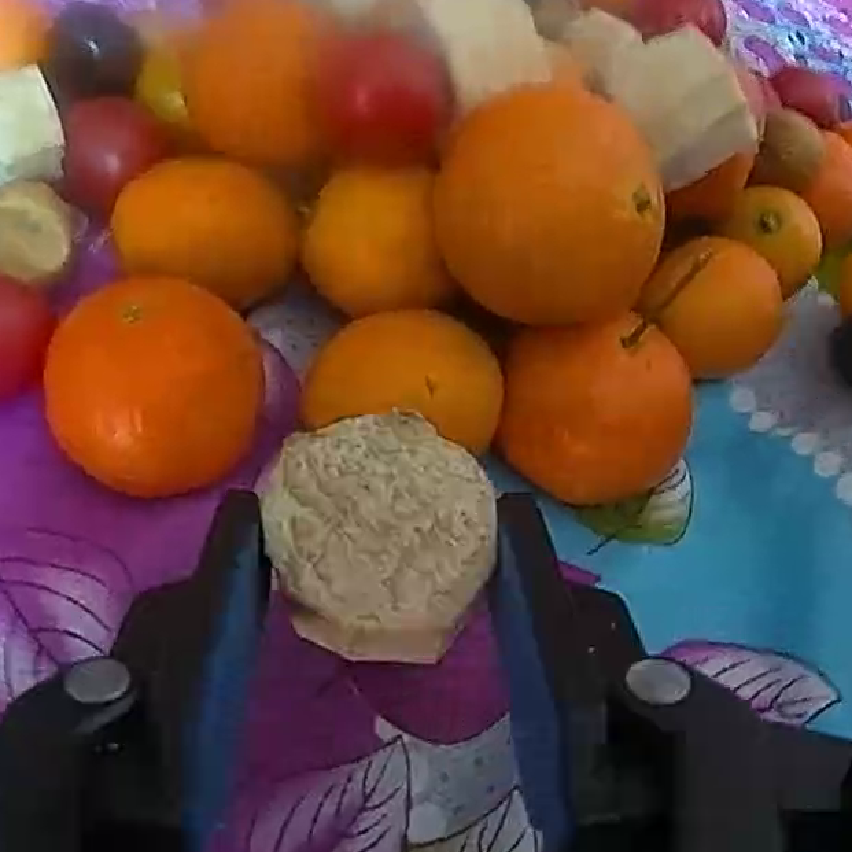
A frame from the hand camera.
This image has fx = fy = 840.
### Estimate the rough beige peeled chunk seen at (379, 546)'s real width, not how big it looks in the image.
a) 1.5 cm b) 2.9 cm
b)

### How far away does the rough beige peeled chunk seen at (379, 546) sit from the point where this was shot?
a) 5.4 cm b) 10.4 cm
b)

